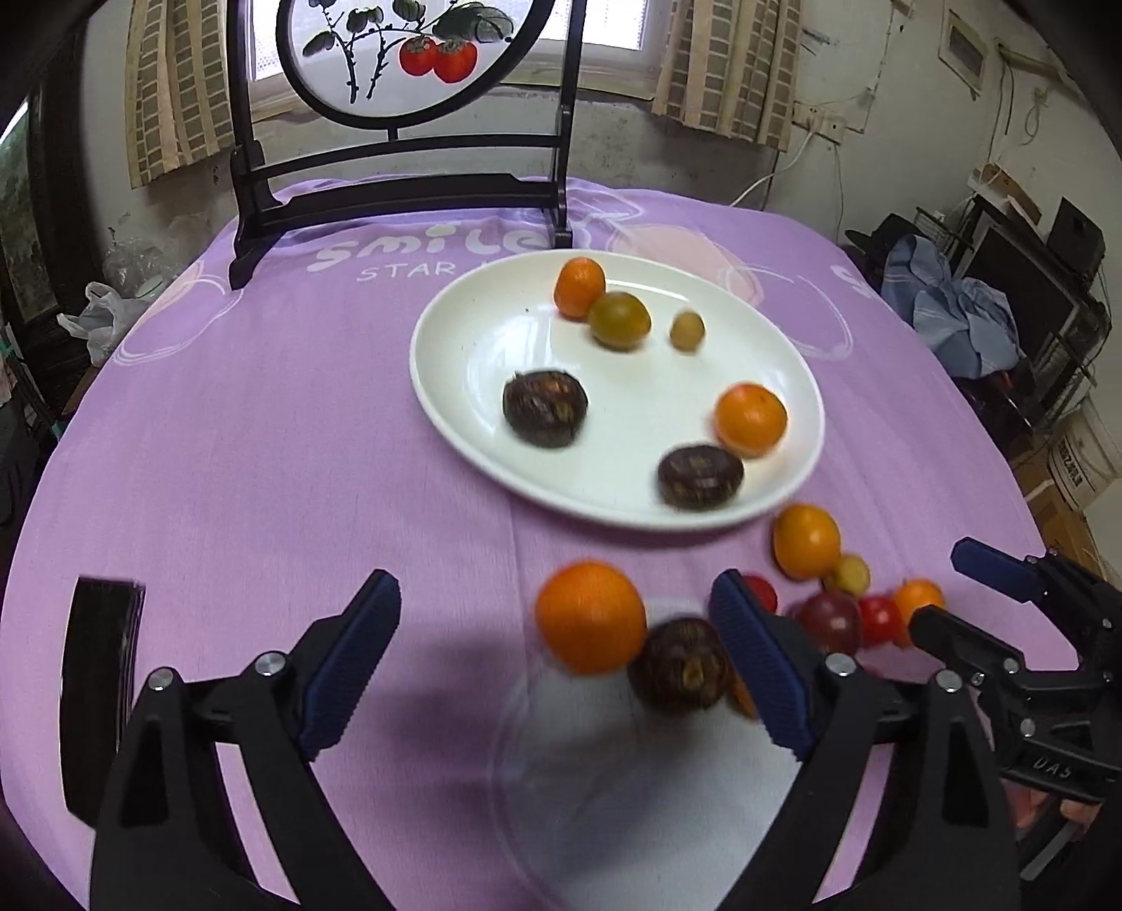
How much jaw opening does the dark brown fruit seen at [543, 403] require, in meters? Roughly 0.042 meters.
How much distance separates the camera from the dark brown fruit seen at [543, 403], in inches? About 8.2 inches.
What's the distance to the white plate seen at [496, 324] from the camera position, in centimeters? Depth: 28.8 centimeters.
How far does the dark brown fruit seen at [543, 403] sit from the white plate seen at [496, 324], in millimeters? I'd say 109 millimeters.
